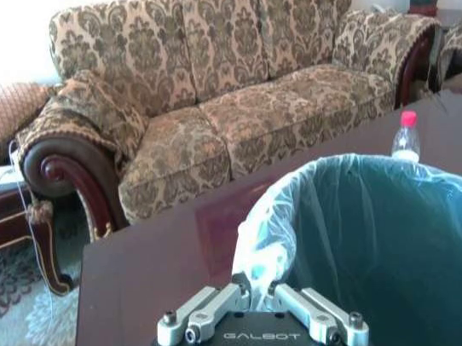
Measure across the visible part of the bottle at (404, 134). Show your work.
Actual size ≈ 5.4 cm
Edges: (396, 133), (418, 137)
Size in pixels = √((418 − 396)² + (137 − 133)²) = 22 px
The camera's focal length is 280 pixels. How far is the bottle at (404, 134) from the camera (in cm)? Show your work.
Depth = focal length × actual size ÷ size in pixels = 280 × 5.4 ÷ 22 = 68.7 cm
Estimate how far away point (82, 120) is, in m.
1.26
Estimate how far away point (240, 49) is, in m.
1.86
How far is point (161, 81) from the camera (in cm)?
172.3
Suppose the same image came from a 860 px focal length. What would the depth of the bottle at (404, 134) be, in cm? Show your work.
Depth = focal length × actual size ÷ size in pixels = 860 × 5.4 ÷ 22 = 211.1 cm
